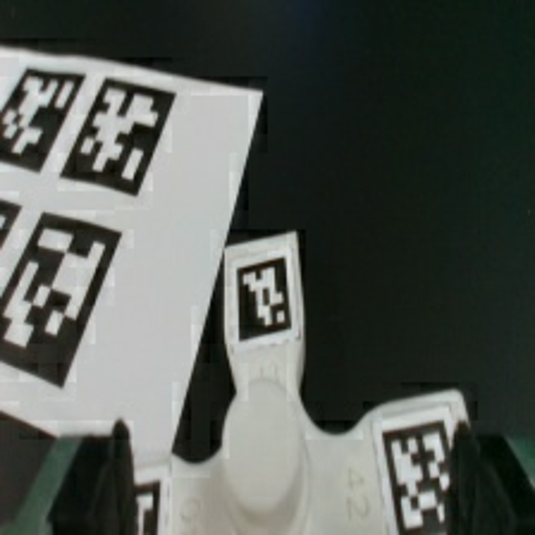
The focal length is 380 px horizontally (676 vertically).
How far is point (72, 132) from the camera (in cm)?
21.6
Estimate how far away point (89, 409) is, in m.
0.15
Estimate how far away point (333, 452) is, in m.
0.12
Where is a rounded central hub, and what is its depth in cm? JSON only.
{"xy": [263, 466], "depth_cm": 9.4}
